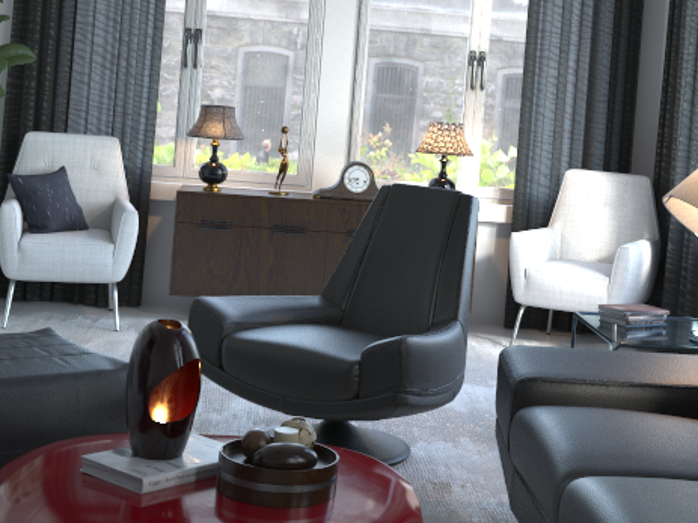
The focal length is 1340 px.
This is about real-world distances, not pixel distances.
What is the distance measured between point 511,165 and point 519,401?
3.28 m

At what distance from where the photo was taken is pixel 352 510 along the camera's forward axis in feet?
8.93

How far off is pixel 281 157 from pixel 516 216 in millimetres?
1206

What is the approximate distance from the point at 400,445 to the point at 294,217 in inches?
83.7

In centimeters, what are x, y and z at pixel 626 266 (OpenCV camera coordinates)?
(122, 2, 588)

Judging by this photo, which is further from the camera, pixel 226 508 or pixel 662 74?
pixel 662 74

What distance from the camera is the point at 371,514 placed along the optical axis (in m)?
2.72

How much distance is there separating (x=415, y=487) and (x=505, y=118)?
3140 mm

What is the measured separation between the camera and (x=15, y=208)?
5805 mm

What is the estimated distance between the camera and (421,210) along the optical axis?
4.49 metres

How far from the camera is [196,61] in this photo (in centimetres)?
651

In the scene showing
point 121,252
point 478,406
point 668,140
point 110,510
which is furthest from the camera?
point 668,140

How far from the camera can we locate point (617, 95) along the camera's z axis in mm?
6572

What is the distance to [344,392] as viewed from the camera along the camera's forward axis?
3881 mm

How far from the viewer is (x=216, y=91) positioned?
21.7ft

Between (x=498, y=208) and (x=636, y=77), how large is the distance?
963 millimetres

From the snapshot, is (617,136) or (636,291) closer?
(636,291)

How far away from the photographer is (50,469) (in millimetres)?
2874

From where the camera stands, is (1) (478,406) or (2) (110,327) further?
(2) (110,327)

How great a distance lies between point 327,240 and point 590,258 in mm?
1289

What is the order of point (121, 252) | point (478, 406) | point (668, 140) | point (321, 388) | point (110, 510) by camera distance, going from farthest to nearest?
point (668, 140) > point (121, 252) > point (478, 406) > point (321, 388) > point (110, 510)

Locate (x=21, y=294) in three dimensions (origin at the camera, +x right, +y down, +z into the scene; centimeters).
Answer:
(-155, 15, 653)

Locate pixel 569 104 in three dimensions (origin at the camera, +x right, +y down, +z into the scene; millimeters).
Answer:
(1101, -780, 6597)
